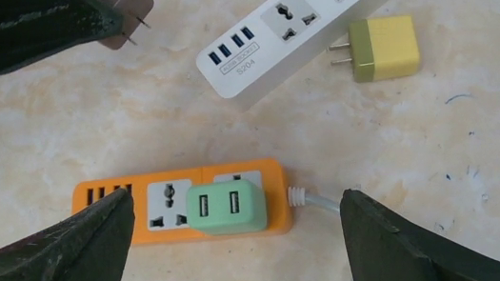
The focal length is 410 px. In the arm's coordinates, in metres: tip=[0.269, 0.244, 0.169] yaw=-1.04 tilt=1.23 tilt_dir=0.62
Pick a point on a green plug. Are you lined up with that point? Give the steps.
Green plug: at (226, 208)
Where the gripper would land if lowered vertically: (294, 242)
Offset right in the image ≈ -0.028 m
Offset up in the image ≈ 0.012 m
Image right, in the arm's axes = (cos(yaw), sin(yaw)) = (cos(-1.04), sin(-1.04)) = (0.506, -0.862)
Image up, in the arm's axes = (-sin(yaw), cos(yaw)) = (0.862, 0.506)
Move = offset right × image right + offset up × image up = -0.028 × (0.506, -0.862) + 0.012 × (0.862, 0.506) = (-0.004, 0.030) m
New position = tip + move = (0.269, 0.244) + (-0.004, 0.030) = (0.265, 0.274) m
Distance to move = √((-0.004)² + 0.030²) = 0.030 m
Lined up (within 0.02 m)? 0.030 ≥ 0.02, so no
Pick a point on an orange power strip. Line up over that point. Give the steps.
Orange power strip: at (159, 189)
Where the gripper would land if lowered vertically: (294, 242)
Offset right in the image ≈ -0.090 m
Offset up in the image ≈ 0.036 m
Image right, in the arm's axes = (cos(yaw), sin(yaw)) = (cos(-1.04), sin(-1.04)) = (0.506, -0.862)
Image up, in the arm's axes = (-sin(yaw), cos(yaw)) = (0.862, 0.506)
Move = offset right × image right + offset up × image up = -0.090 × (0.506, -0.862) + 0.036 × (0.862, 0.506) = (-0.015, 0.096) m
New position = tip + move = (0.269, 0.244) + (-0.015, 0.096) = (0.254, 0.340) m
Distance to move = √((-0.015)² + 0.096²) = 0.097 m
Lined up to begin with (within 0.02 m)? 0.097 ≥ 0.02, so no
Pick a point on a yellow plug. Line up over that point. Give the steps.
Yellow plug: at (383, 46)
Where the gripper would land if lowered vertically: (294, 242)
Offset right in the image ≈ 0.071 m
Offset up in the image ≈ 0.130 m
Image right, in the arm's axes = (cos(yaw), sin(yaw)) = (cos(-1.04), sin(-1.04)) = (0.506, -0.862)
Image up, in the arm's axes = (-sin(yaw), cos(yaw)) = (0.862, 0.506)
Move = offset right × image right + offset up × image up = 0.071 × (0.506, -0.862) + 0.130 × (0.862, 0.506) = (0.148, 0.005) m
New position = tip + move = (0.269, 0.244) + (0.148, 0.005) = (0.417, 0.249) m
Distance to move = √(0.148² + 0.005²) = 0.148 m
Lined up to begin with (within 0.02 m)? 0.148 ≥ 0.02, so no
